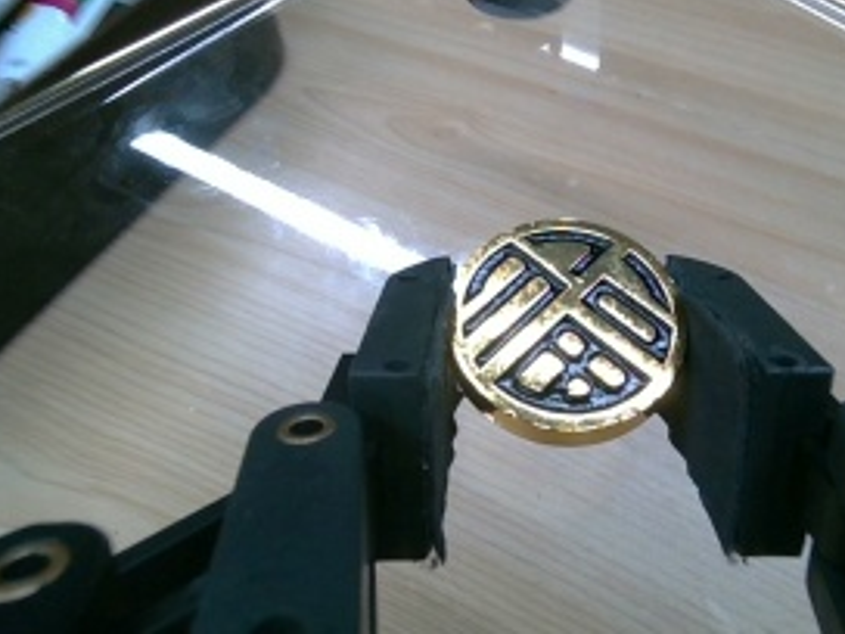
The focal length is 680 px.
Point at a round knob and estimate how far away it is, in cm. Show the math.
Location: (566, 327)
Opposite edges: (458, 327), (681, 327)
Apparent size = 681 - 458 = 223 px
Physical size ~ 2.9 cm
Depth = focal length * physical size / apparent size = 680 * 2.9 / 223 = 8.8 cm
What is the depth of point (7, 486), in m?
0.180
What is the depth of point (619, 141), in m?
0.255
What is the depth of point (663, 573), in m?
0.169
